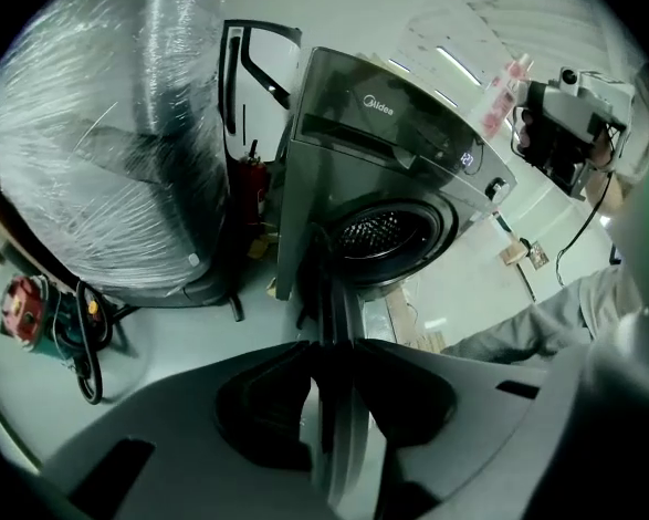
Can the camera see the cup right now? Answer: No
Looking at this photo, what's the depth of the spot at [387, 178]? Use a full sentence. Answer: Seen from the camera, the spot at [387, 178] lies at a depth of 27.7 centimetres.
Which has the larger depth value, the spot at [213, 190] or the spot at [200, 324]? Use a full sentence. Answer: Between the spot at [200, 324] and the spot at [213, 190], the one that lies farther from the camera is the spot at [200, 324].
